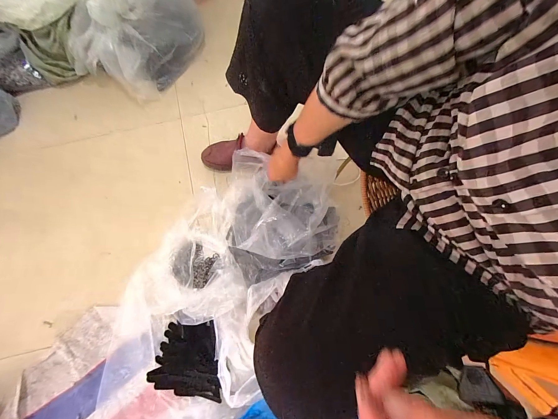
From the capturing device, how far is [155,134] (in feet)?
2.568

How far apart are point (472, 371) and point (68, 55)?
1.226m

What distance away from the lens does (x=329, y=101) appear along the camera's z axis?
33.0 centimetres

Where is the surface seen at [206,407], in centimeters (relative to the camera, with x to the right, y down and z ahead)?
(-17.3, 47.7, 58.6)

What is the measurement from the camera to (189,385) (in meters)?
0.600

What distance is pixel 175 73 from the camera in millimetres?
826

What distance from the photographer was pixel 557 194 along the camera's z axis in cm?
16.6

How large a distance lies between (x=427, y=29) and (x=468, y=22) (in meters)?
0.030

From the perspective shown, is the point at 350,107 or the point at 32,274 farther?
the point at 32,274

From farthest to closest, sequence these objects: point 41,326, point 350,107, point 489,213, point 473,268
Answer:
point 41,326, point 350,107, point 473,268, point 489,213

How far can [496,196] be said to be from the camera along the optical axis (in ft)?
0.635

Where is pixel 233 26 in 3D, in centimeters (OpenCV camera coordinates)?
(-18.1, -72.7, 97.0)

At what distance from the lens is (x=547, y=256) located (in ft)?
0.609

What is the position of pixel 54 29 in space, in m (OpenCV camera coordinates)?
(-0.695, -0.558, 0.753)

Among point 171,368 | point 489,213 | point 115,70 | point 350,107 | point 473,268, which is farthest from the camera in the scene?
point 115,70

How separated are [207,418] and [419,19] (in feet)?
2.659

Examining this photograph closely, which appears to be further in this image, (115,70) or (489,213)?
(115,70)

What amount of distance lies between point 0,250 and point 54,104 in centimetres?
49.7

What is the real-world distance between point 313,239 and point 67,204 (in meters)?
0.735

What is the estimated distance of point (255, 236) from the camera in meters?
0.568

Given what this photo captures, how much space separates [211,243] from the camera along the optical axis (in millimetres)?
710

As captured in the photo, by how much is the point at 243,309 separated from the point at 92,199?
56.3 cm

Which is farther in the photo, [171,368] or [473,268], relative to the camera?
[171,368]
